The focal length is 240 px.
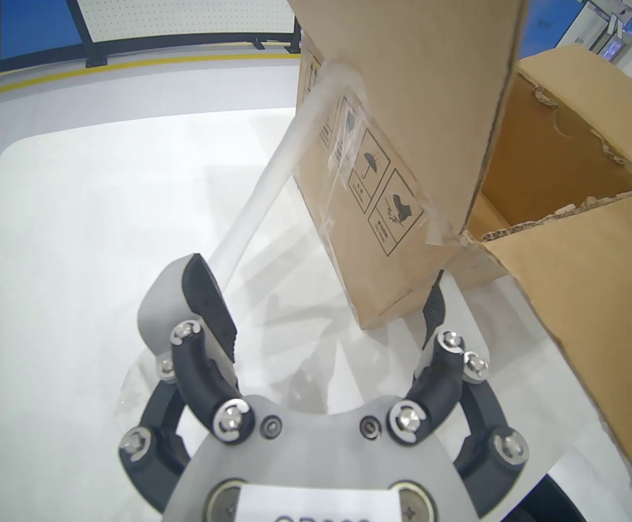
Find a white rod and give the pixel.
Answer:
[276, 163]

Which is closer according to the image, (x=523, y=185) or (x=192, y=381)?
(x=192, y=381)

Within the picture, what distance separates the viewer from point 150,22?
1.45 meters

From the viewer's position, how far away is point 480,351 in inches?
3.27

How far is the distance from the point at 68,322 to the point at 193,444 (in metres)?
0.16

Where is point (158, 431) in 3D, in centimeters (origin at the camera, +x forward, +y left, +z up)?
(7.0, 5.1, -5.3)

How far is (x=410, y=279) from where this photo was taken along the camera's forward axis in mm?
146

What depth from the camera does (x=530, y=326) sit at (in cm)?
28.1

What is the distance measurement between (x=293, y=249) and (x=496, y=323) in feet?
0.84

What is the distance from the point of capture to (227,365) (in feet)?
0.29

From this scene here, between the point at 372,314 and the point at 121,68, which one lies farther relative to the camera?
the point at 121,68

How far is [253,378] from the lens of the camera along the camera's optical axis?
7.98 inches

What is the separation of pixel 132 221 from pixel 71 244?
0.06 m

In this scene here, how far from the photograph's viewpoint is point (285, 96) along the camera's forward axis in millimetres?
1589

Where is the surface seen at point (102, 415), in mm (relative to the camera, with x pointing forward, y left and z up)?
(172, 172, -121)

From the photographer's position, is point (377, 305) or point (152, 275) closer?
point (377, 305)

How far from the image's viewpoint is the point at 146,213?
0.27 meters

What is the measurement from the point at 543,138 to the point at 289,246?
13.61 inches
